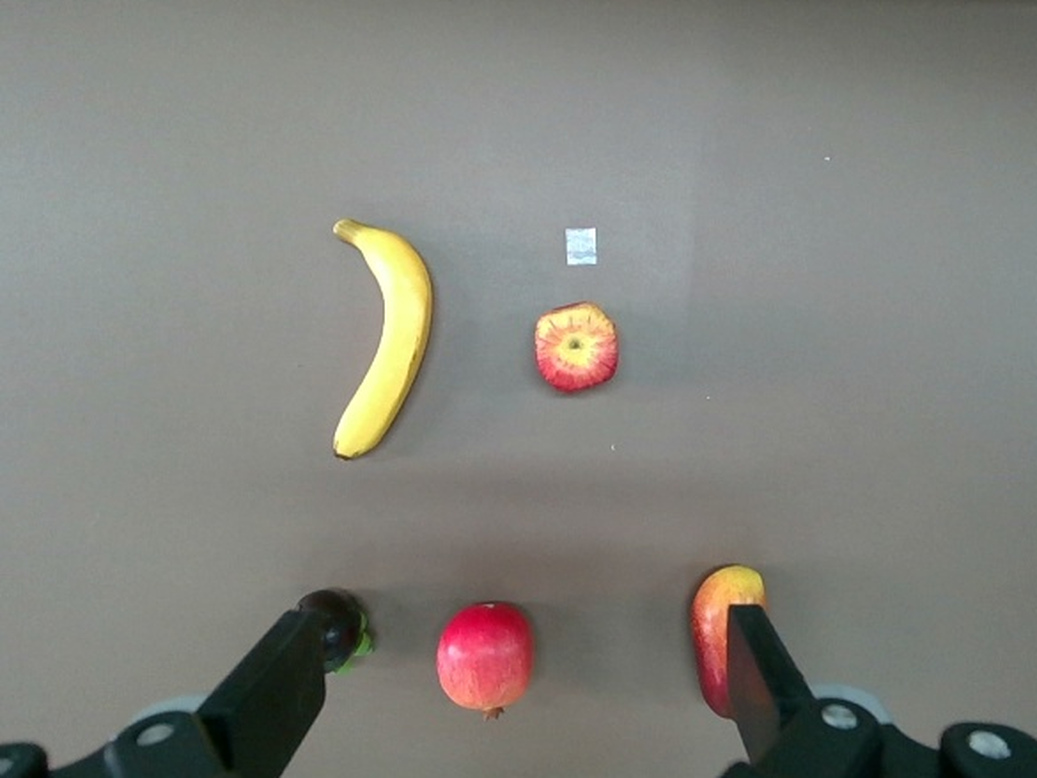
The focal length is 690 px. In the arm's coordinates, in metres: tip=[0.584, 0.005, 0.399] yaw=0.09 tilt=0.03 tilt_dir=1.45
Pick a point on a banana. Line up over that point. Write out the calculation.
Banana: at (399, 272)
Where the gripper would land: (558, 412)
Error right in the image ~ -0.119 m
Error up in the image ~ 0.116 m
Image right, in the arm's axes = (cos(yaw), sin(yaw)) = (cos(0.09), sin(0.09)) = (0.996, 0.090)
Image up, in the arm's axes = (-sin(yaw), cos(yaw)) = (-0.090, 0.996)
Move = error right * image right + error up * image up = -0.119 * (0.996, 0.090) + 0.116 * (-0.090, 0.996) = (-0.129, 0.105) m
Target = tip + move = (0.584, 0.005) + (-0.129, 0.105) = (0.455, 0.110) m
Distance to move = sqrt((-0.129)**2 + 0.105**2) = 0.166 m
Lined up before the move (within 0.02 m)? 0.166 >= 0.02, so no
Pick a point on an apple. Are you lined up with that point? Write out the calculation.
Apple: at (576, 337)
Where the gripper would land: (558, 412)
Error right in the image ~ 0.017 m
Error up in the image ~ 0.062 m
Image right, in the arm's axes = (cos(yaw), sin(yaw)) = (cos(0.09), sin(0.09)) = (0.996, 0.090)
Image up, in the arm's axes = (-sin(yaw), cos(yaw)) = (-0.090, 0.996)
Move = error right * image right + error up * image up = 0.017 * (0.996, 0.090) + 0.062 * (-0.090, 0.996) = (0.011, 0.063) m
Target = tip + move = (0.584, 0.005) + (0.011, 0.063) = (0.595, 0.068) m
Distance to move = sqrt(0.011**2 + 0.063**2) = 0.064 m
Lined up (within 0.02 m)? 0.064 >= 0.02, so no
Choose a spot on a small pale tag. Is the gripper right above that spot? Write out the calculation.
Small pale tag: at (580, 240)
Where the gripper would land: (558, 412)
Error right in the image ~ 0.023 m
Error up in the image ~ 0.142 m
Image right, in the arm's axes = (cos(yaw), sin(yaw)) = (cos(0.09), sin(0.09)) = (0.996, 0.090)
Image up, in the arm's axes = (-sin(yaw), cos(yaw)) = (-0.090, 0.996)
Move = error right * image right + error up * image up = 0.023 * (0.996, 0.090) + 0.142 * (-0.090, 0.996) = (0.010, 0.144) m
Target = tip + move = (0.584, 0.005) + (0.010, 0.144) = (0.594, 0.149) m
Distance to move = sqrt(0.010**2 + 0.144**2) = 0.144 m
Lined up (within 0.02 m)? 0.144 >= 0.02, so no
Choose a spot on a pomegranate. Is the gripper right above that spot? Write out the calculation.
Pomegranate: at (486, 644)
Where the gripper would land: (558, 412)
Error right in the image ~ -0.056 m
Error up in the image ~ -0.167 m
Image right, in the arm's axes = (cos(yaw), sin(yaw)) = (cos(0.09), sin(0.09)) = (0.996, 0.090)
Image up, in the arm's axes = (-sin(yaw), cos(yaw)) = (-0.090, 0.996)
Move = error right * image right + error up * image up = -0.056 * (0.996, 0.090) + (-0.167) * (-0.090, 0.996) = (-0.041, -0.171) m
Target = tip + move = (0.584, 0.005) + (-0.041, -0.171) = (0.543, -0.166) m
Distance to move = sqrt((-0.041)**2 + (-0.171)**2) = 0.176 m
Lined up (within 0.02 m)? 0.176 >= 0.02, so no
